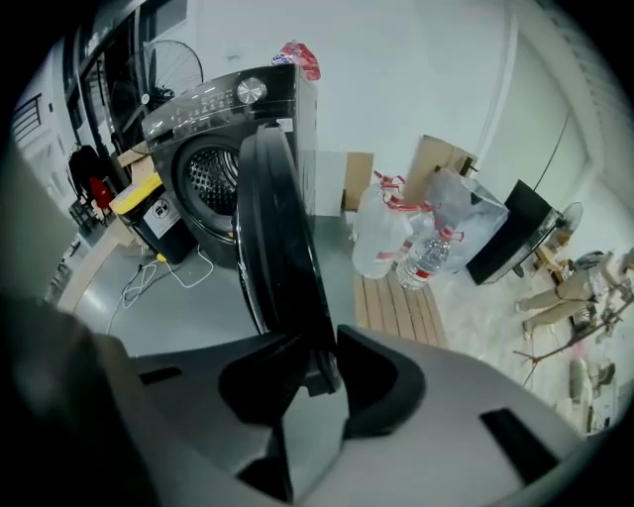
camera-nearest of pixel (452, 223) and pixel (218, 336) ... Pixel (218, 336)
pixel (206, 141) distance to camera ... 0.303 m
pixel (193, 160) z distance from camera ... 0.395 m
pixel (406, 172) z distance from camera ... 1.036 m
sensor-to-pixel (389, 146) distance ... 0.906 m
pixel (321, 191) depth from viewpoint ... 1.090 m
